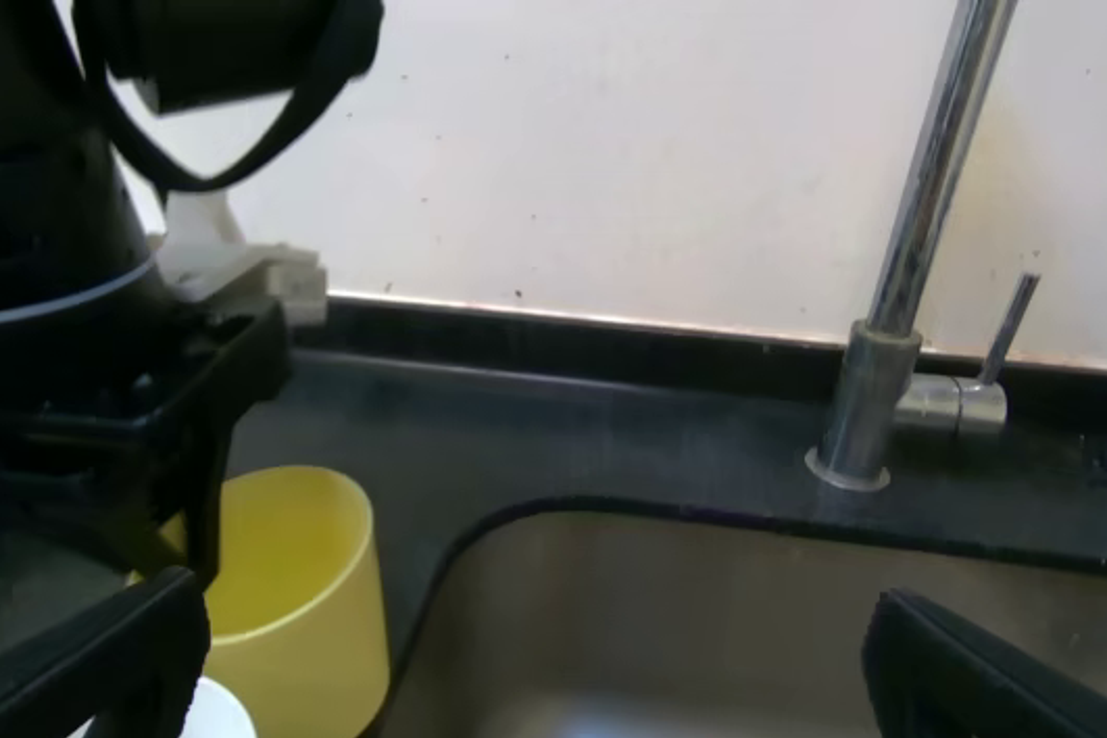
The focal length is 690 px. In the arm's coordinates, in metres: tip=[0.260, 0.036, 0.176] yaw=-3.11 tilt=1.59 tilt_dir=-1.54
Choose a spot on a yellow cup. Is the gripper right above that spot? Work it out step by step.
Yellow cup: at (299, 655)
Where the gripper would land: below the picture
Error right in the picture ≈ -0.077 m
Error up in the picture ≈ 0.074 m
Picture right, in the arm's axes = (cos(yaw), sin(yaw)) = (cos(-3.11), sin(-3.11)) = (-1.000, -0.032)
Picture up, in the arm's axes = (-sin(yaw), cos(yaw)) = (0.032, -1.000)
Move = error right × picture right + error up × picture up = -0.077 × (-1.000, -0.032) + 0.074 × (0.032, -1.000) = (0.079, -0.072) m
New position = tip + move = (0.260, 0.036) + (0.079, -0.072) = (0.339, -0.036) m
Length of the move = √(0.079² + (-0.072)²) = 0.107 m
Lined up (within 0.02 m)? 0.107 ≥ 0.02, so no
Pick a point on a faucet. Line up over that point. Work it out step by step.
Faucet: at (887, 397)
Where the gripper would land: below the picture
Error right in the picture ≈ 0.184 m
Error up in the picture ≈ 0.257 m
Picture right, in the arm's axes = (cos(yaw), sin(yaw)) = (cos(-3.11), sin(-3.11)) = (-1.000, -0.032)
Picture up, in the arm's axes = (-sin(yaw), cos(yaw)) = (0.032, -1.000)
Move = error right × picture right + error up × picture up = 0.184 × (-1.000, -0.032) + 0.257 × (0.032, -1.000) = (-0.176, -0.263) m
New position = tip + move = (0.260, 0.036) + (-0.176, -0.263) = (0.084, -0.227) m
Length of the move = √((-0.176)² + (-0.263)²) = 0.316 m
Lined up before the move (within 0.02 m)? 0.316 ≥ 0.02, so no
